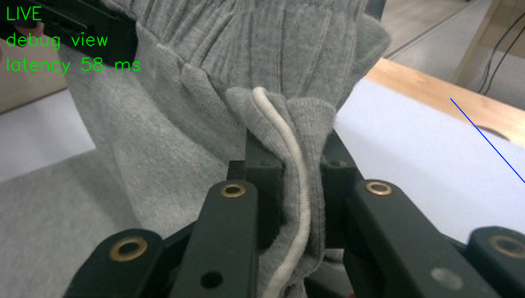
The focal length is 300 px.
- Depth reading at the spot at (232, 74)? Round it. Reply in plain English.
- I'd estimate 4in.
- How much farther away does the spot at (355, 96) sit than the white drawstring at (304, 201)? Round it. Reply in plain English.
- Roughly 9in.
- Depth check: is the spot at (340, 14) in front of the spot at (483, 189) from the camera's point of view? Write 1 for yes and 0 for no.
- 1
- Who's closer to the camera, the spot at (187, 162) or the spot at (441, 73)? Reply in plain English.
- Pretty sure it's the spot at (187, 162).
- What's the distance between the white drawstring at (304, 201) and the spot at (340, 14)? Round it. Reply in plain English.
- approx 2in
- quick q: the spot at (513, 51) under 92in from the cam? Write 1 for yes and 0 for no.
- 1
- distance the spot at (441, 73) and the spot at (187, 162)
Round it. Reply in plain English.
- Just about 79in.
